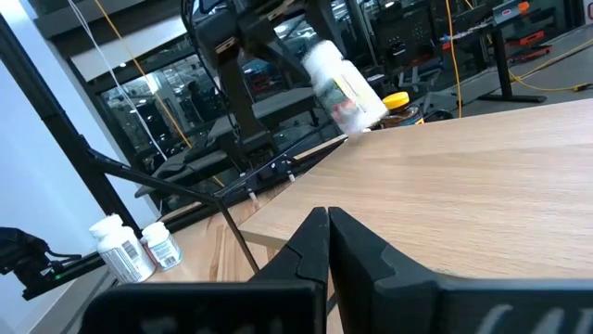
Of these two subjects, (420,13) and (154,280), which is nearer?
(154,280)

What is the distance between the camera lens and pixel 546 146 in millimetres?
189

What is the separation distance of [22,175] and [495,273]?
3213 mm

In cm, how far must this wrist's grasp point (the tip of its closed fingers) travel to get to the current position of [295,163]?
70.9

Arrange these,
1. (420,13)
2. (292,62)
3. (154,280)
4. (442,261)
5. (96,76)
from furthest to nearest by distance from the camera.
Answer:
(96,76) > (420,13) > (154,280) > (292,62) > (442,261)

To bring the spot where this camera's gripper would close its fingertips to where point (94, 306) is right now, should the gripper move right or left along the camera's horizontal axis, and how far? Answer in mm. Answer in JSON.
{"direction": "left", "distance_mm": 35}

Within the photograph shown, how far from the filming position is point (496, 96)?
10.674 feet

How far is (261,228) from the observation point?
24.4cm

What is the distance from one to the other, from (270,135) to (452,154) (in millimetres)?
536

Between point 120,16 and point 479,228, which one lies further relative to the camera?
point 120,16

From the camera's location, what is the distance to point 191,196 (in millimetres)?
752

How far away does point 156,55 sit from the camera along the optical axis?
11.348 ft

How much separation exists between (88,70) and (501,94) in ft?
15.183

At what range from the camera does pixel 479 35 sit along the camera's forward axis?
2537mm

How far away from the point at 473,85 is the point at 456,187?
161.01 inches

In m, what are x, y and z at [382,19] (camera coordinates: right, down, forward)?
(0.609, -1.123, 2.289)

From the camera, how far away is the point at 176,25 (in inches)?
133.26

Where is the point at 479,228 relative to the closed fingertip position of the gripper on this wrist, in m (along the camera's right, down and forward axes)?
(0.078, 0.013, 0.040)

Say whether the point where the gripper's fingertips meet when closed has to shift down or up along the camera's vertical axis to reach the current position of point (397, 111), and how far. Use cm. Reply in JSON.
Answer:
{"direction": "up", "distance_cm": 11.6}

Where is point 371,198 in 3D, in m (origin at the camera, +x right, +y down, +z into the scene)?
(0.050, 0.023, 0.219)

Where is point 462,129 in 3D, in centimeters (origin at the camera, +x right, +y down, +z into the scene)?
(14.0, -3.3, 26.2)

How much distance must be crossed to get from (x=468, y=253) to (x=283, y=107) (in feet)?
3.420

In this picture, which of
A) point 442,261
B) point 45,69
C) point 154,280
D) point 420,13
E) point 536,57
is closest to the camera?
point 442,261

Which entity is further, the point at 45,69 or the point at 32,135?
the point at 45,69

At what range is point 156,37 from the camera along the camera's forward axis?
11.104 feet

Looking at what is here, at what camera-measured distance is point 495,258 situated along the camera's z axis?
0.130 m

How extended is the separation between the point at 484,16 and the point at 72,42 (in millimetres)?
4186
